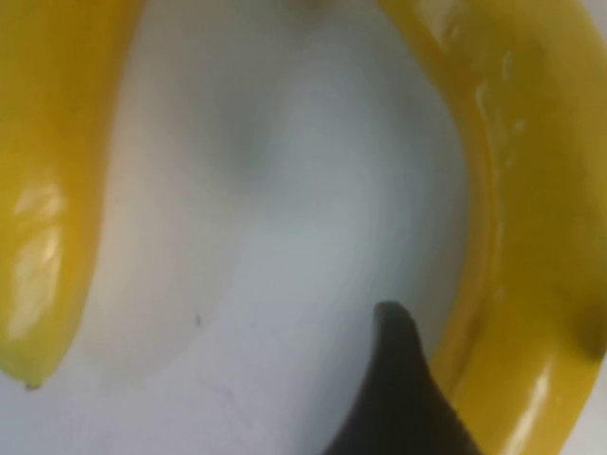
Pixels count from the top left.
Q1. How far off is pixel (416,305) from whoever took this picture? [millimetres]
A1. 172 mm

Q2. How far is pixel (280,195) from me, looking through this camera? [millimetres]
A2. 172 mm

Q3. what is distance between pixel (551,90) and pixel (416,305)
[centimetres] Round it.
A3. 7 cm

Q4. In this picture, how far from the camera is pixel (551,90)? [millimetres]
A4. 130 mm

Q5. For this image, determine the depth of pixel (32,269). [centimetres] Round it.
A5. 15 cm

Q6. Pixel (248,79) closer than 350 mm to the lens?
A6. Yep

